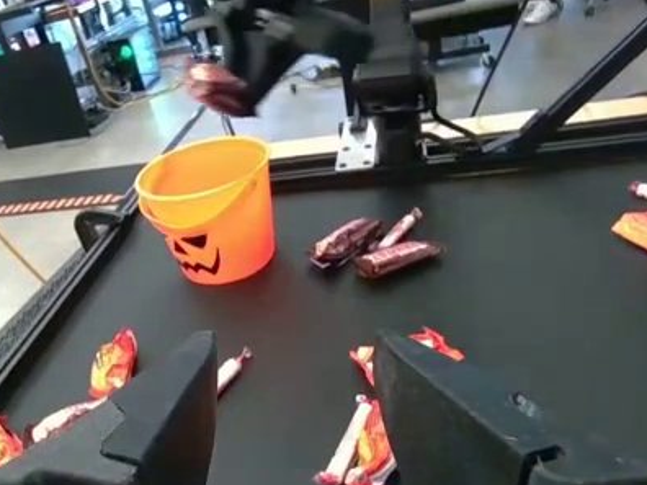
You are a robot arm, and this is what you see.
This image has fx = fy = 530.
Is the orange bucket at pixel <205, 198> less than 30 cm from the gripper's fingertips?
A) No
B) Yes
A
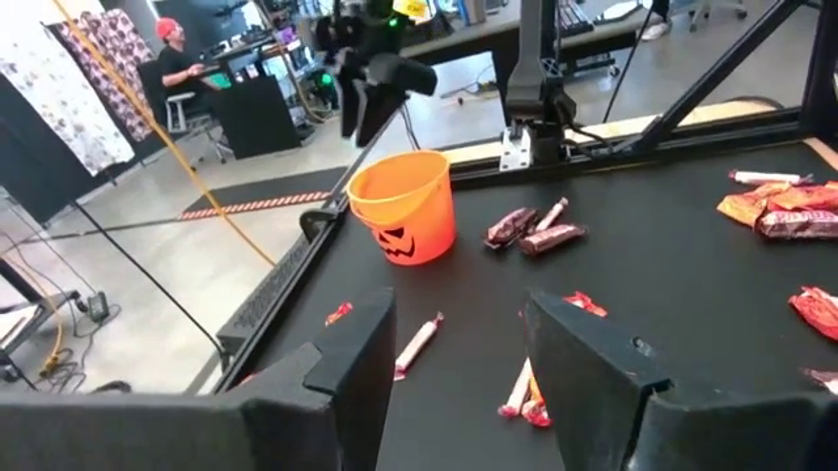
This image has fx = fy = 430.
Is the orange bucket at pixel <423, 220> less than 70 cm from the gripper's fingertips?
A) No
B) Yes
B
